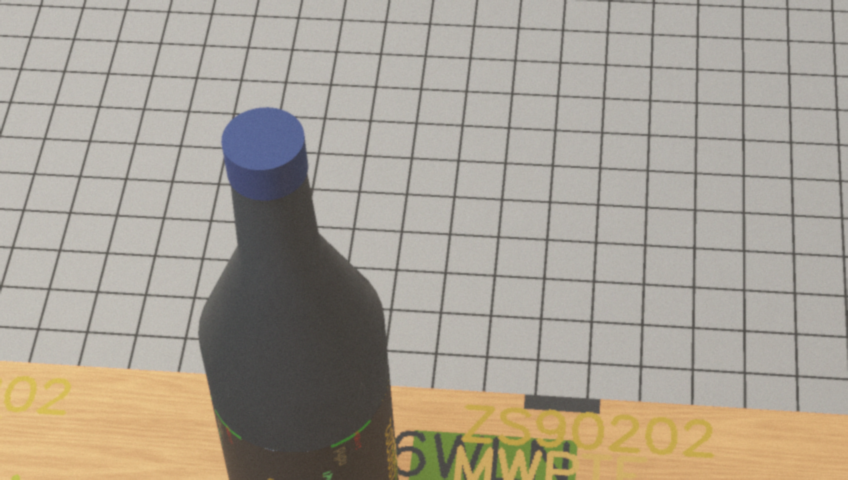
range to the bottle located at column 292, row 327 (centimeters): 73.3
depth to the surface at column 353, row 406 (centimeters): 76.8
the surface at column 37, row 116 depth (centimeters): 208.4
